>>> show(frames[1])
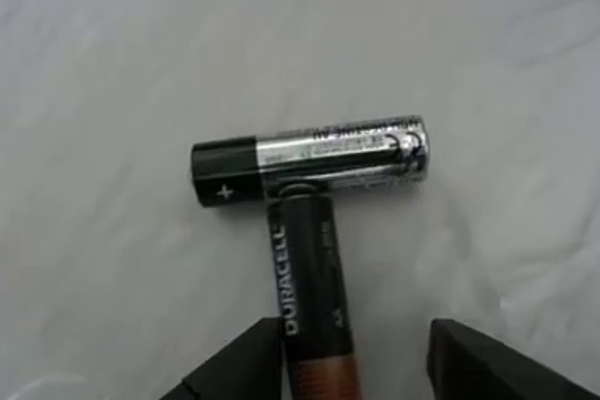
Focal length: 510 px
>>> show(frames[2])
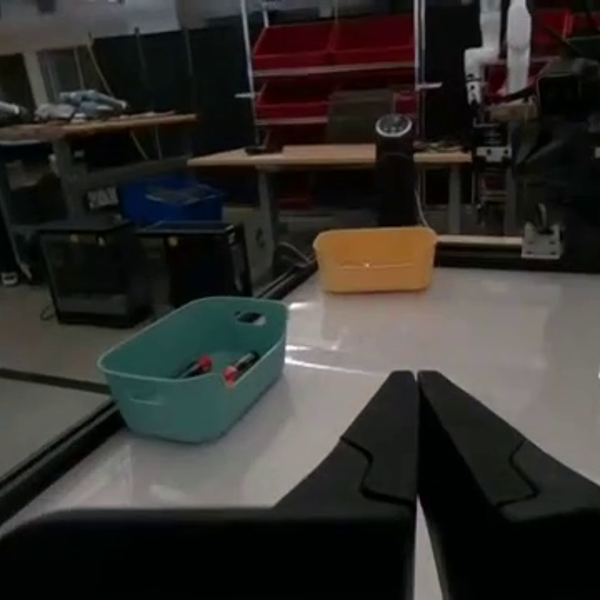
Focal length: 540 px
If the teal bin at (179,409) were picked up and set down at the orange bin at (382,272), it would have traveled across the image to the right.
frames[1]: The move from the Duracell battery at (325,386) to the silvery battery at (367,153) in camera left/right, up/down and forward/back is 9 millimeters to the right, 46 millimeters up and 5 millimeters forward.
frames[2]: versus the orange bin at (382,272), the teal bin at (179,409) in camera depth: closer
